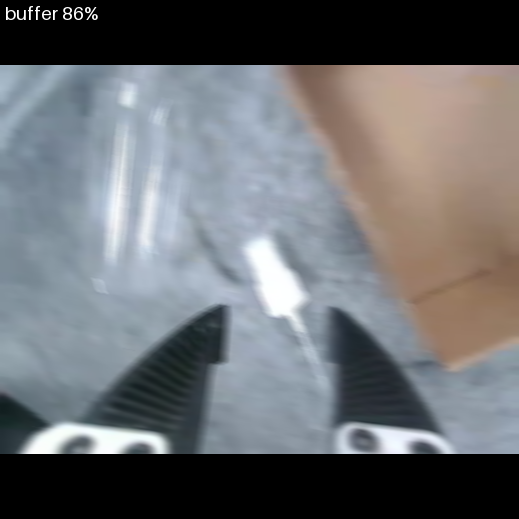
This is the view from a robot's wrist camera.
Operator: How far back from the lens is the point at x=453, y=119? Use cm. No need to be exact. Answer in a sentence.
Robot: It's roughly 18 cm from the lens.
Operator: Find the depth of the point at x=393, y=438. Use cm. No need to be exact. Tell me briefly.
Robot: Roughly 7 cm.
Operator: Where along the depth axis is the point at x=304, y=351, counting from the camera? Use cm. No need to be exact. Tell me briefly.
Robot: Maybe 23 cm.
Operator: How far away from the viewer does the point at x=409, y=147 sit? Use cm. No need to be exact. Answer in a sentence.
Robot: That's 19 cm.
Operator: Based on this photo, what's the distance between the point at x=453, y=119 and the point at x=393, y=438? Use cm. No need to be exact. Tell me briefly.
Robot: Straight line: 17 cm.
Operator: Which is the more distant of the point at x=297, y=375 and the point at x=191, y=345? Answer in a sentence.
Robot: The point at x=297, y=375 is further away.
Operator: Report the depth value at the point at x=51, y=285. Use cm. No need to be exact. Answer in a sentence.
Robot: I'd say 21 cm.
